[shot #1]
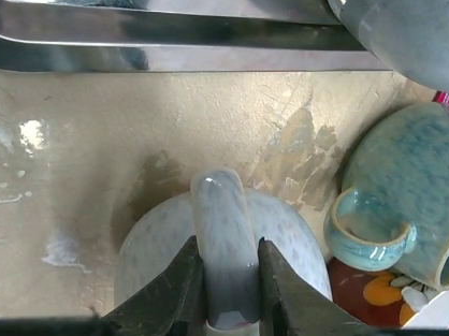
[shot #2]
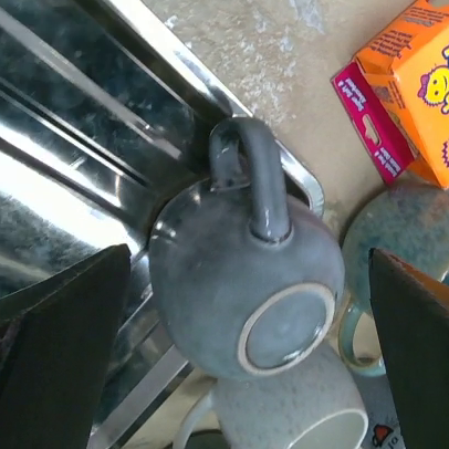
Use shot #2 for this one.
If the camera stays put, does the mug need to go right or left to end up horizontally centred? left
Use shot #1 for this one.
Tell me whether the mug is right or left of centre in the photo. right
